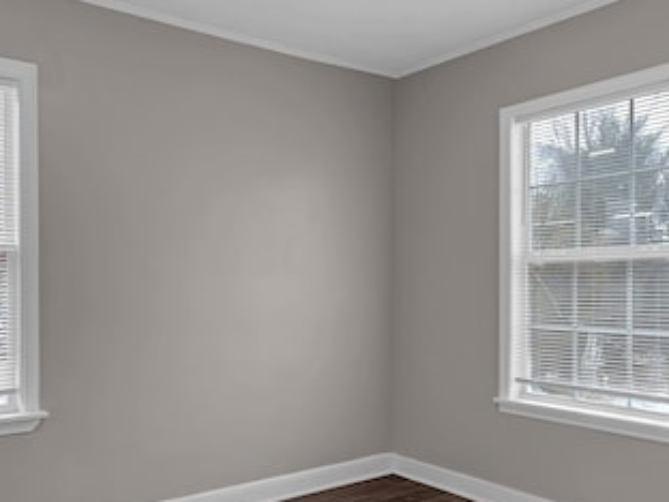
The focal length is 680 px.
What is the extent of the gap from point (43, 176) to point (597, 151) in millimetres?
2697

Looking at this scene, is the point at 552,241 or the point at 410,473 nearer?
the point at 552,241

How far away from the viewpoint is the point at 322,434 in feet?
13.6

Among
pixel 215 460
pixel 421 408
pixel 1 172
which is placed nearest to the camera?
pixel 1 172

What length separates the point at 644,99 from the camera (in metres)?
3.29

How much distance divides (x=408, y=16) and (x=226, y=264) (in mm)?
1632

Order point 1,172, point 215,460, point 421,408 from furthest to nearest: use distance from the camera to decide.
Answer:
1. point 421,408
2. point 215,460
3. point 1,172

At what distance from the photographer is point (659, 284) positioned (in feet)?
10.4

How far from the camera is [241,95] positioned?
3837 millimetres

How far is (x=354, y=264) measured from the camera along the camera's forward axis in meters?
4.36

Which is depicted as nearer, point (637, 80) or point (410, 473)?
point (637, 80)

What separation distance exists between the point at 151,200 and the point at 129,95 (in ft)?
1.73

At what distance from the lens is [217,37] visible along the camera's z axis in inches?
148

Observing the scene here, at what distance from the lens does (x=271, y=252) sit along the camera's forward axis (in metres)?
3.94

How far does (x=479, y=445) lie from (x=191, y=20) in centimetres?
285

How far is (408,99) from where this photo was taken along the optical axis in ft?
14.8

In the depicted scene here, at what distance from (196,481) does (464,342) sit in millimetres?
1735

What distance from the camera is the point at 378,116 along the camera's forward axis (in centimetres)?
451

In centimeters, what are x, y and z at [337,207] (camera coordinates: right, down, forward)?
(2, -27, 428)

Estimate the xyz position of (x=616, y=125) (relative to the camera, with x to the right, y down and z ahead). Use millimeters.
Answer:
(1381, -610, 3404)

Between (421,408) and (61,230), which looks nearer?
(61,230)

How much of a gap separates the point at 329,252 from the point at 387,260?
0.50m

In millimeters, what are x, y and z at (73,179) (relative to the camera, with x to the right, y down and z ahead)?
(-1241, -337, 3220)
